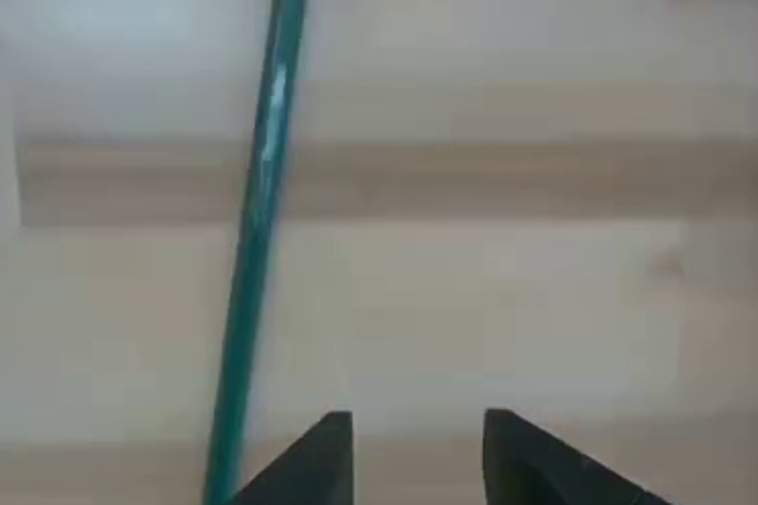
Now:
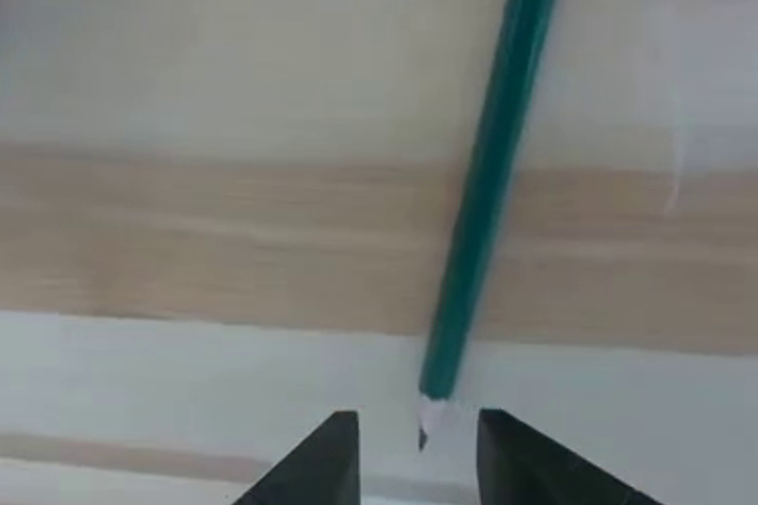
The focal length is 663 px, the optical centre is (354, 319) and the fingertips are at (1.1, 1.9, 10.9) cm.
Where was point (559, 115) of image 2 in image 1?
[268, 402]
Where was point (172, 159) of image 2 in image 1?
out of view
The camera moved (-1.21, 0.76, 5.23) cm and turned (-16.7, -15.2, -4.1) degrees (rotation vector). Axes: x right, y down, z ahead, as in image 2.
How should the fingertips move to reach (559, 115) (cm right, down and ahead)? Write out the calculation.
In image 1: (268, 402)
Lens distortion: small
Without the rotation = (268, 402) rotated by (16.7, 15.2, 4.1) degrees = (447, 206)
Parallax in x = 447 - 559 = -112 px
Pixels from centre = 447 - 354 = 93 px
Depth = (focal length * move right - pixels from centre * move ahead) / parallax = (663 * (-1.21) - 93 * 5.23) / (-112) = (-802.23 - 486.39) / (-112) = -1288.62 / (-112) = 11.5 cm
Right of the camera = (x - centre x) * depth / focal length = (559 - 354) * 11.5 / 663 = 3.6 cm
Down from the camera = (y - centre y) * depth / focal length = (115 - 319) * 11.5 / 663 = -3.5 cm
From the fingertips = (right, down, depth) - fingertips = (3.6, -3.5, 11.5) - (1.1, 1.9, 10.9) = (2.5, -5.4, 0.6) cm
Would the fingertips close on that exact spot? no
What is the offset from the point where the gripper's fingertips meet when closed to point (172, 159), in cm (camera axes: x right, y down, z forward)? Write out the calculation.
In image 1: out of view, so can't triangulate
Depth by eye ~ 13.0 cm
Right of the camera = (x - centre x) * depth / focal length = (172 - 354) * 13.0 / 663 = -3.6 cm
Down from the camera = (y - centre y) * depth / focal length = (159 - 319) * 13.0 / 663 = -3.1 cm
From the fingertips = (right, down, depth) - fingertips = (-3.6, -3.1, 13.0) - (1.1, 1.9, 10.9) = (-4.7, -5.0, 2.1) cm
Would the fingertips close on that exact spot? no
